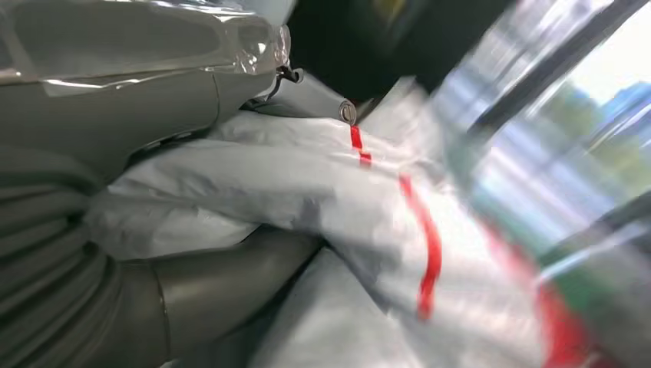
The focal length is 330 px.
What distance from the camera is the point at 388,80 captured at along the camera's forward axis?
271mm

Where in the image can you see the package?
[330,199]
